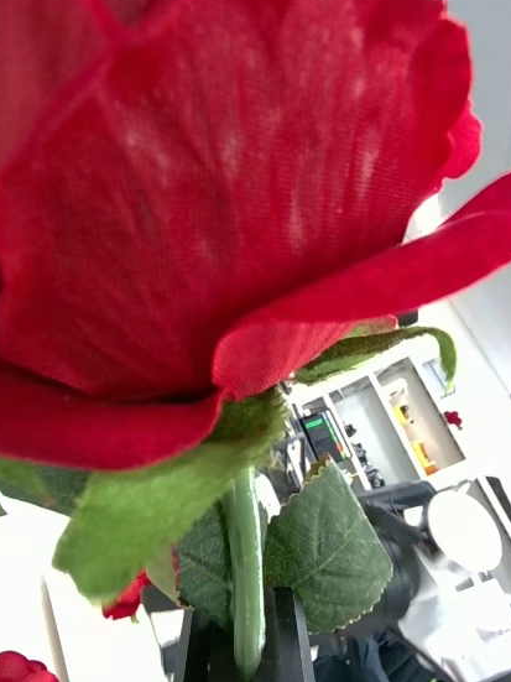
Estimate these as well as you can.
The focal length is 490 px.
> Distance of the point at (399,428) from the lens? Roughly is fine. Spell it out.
seventeen feet
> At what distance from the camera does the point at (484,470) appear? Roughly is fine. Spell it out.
seventeen feet
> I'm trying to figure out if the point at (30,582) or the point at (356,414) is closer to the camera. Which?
the point at (30,582)
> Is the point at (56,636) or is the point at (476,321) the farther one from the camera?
the point at (476,321)
